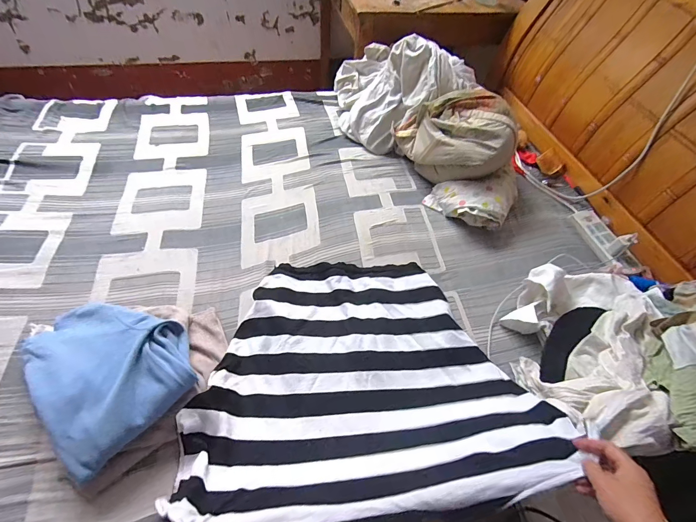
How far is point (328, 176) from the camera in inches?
42.45

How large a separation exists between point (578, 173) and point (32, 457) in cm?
156.1

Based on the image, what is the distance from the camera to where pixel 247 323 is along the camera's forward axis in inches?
28.65

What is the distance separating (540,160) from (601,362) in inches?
30.76

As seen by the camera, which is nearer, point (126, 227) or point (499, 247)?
point (126, 227)

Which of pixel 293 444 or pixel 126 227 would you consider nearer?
pixel 293 444

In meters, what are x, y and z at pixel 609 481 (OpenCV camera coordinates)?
(0.324, 0.273, 0.417)

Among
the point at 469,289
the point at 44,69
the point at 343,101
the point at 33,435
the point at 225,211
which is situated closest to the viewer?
the point at 33,435

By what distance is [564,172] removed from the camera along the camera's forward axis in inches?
46.35

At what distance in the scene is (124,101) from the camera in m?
1.244

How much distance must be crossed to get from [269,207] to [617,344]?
0.896 meters

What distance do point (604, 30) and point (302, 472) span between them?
1421 mm

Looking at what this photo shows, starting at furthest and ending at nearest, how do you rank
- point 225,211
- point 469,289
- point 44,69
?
point 44,69 > point 225,211 > point 469,289

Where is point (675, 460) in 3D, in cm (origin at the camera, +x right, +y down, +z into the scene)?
(57.9, 35.2, 59.6)

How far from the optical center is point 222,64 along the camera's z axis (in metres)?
2.171

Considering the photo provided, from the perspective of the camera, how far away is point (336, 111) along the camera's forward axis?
127.7 cm

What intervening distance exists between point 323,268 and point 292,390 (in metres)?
0.292

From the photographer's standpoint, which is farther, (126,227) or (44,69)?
(44,69)

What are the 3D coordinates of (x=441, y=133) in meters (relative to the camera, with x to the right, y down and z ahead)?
(0.270, -0.369, 0.977)

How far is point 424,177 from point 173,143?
84.2cm

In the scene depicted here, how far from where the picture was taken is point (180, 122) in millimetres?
1193

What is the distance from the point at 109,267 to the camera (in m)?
0.813

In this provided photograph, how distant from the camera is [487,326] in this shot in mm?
794
